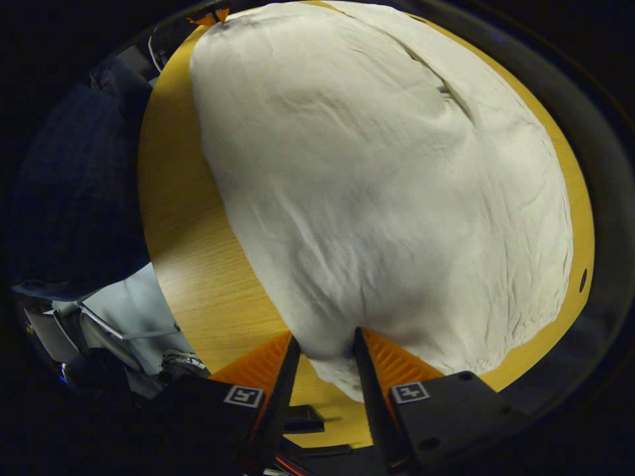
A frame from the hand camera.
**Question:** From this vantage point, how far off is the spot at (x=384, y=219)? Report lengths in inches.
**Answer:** 4.8 inches

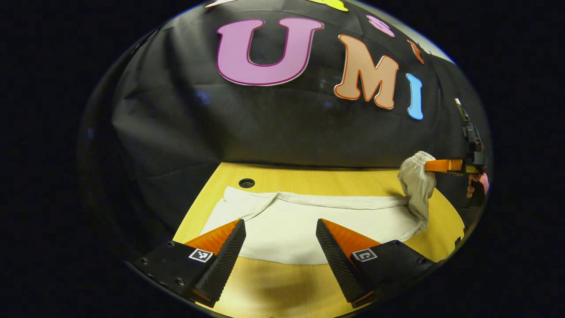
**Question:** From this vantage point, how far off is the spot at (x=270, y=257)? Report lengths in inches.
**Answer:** 2.7 inches

